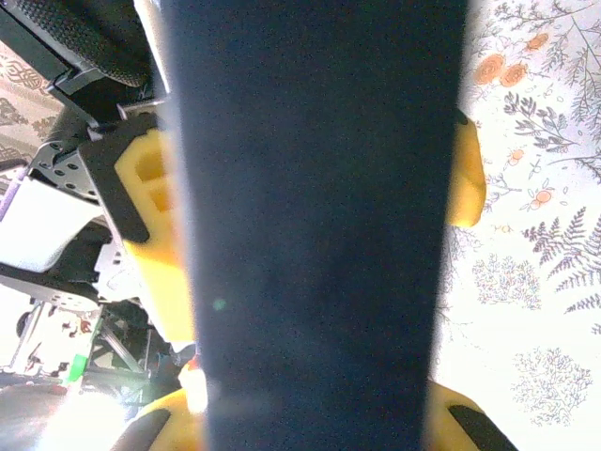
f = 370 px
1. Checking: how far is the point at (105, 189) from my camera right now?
9.2 cm.
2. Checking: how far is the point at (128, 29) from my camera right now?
16.9 cm.
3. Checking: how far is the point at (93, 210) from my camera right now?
29.6 cm.
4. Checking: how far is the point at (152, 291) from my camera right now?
8.6 cm.
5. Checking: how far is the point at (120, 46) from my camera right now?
17.2 cm.
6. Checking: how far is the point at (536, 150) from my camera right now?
35.4 cm.
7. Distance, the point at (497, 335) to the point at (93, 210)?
36.4 cm.
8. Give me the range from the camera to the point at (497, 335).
32.7 cm.
